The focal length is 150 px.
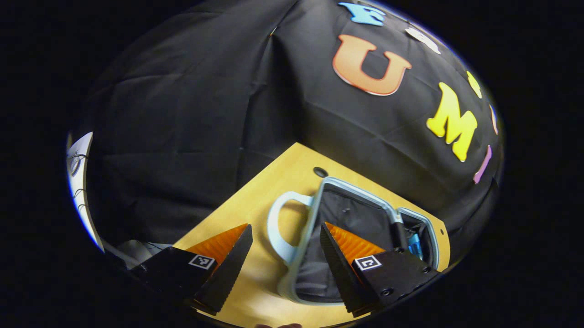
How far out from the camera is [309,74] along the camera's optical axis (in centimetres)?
42.8

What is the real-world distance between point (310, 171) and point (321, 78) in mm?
383

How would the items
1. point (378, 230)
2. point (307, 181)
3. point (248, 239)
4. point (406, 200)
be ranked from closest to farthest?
point (248, 239) < point (378, 230) < point (307, 181) < point (406, 200)

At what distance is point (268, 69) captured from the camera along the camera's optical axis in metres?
0.430

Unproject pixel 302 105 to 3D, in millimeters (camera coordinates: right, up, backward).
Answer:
(47, 257, -502)

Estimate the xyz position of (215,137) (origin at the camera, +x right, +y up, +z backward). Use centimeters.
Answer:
(-28.1, 12.5, -49.1)

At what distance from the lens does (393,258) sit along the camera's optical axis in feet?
0.184

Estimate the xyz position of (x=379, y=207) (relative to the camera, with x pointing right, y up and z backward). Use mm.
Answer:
(222, -115, -299)

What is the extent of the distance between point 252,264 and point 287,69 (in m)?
0.626

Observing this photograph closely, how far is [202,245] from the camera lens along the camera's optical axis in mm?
85

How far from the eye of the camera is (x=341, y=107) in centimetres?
46.3

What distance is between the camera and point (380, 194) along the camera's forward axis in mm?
470

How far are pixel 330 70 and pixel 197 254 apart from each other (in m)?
0.612

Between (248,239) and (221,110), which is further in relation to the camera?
(221,110)

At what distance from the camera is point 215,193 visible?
2.107ft

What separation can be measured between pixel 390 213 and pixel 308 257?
10.17 inches

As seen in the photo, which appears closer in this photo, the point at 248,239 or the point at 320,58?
the point at 248,239

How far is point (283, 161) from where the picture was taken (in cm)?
42.2

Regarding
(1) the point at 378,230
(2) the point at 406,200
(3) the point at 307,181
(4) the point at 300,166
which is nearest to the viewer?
(1) the point at 378,230

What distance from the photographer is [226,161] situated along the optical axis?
0.578 m

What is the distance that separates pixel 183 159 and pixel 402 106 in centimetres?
86.3

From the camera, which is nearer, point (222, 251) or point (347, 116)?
point (222, 251)

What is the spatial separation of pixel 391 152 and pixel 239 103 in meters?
0.609
